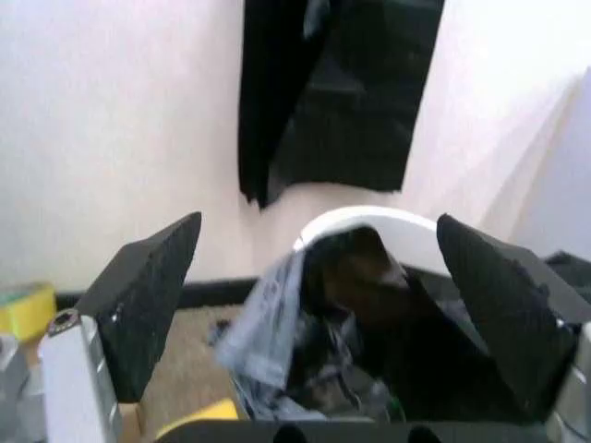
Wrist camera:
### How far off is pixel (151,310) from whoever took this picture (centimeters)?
8.8

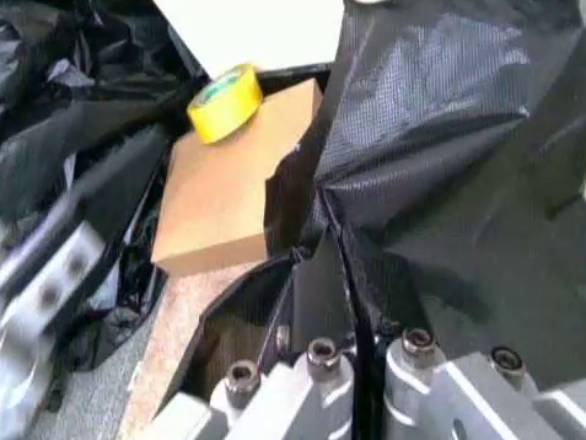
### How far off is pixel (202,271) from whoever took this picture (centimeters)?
65.5

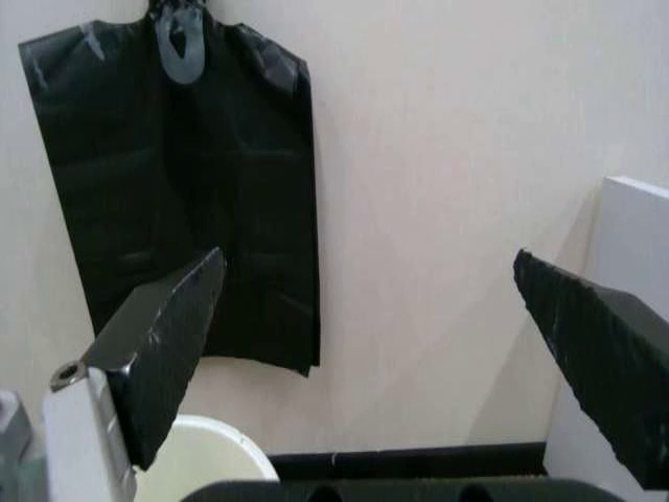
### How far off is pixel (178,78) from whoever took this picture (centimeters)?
39.0

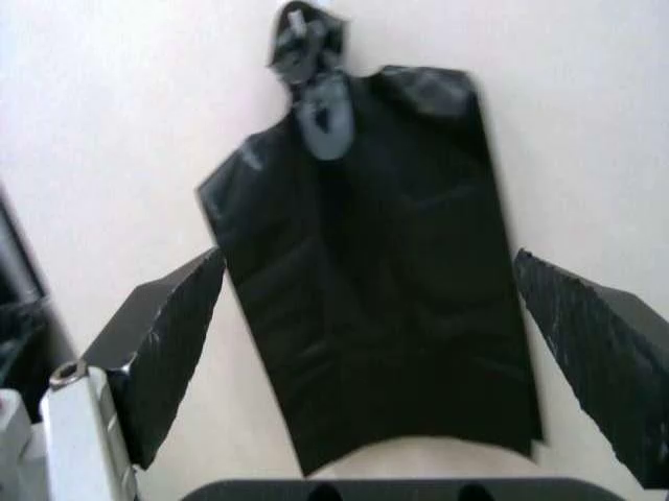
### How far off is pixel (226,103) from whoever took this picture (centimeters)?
43.4

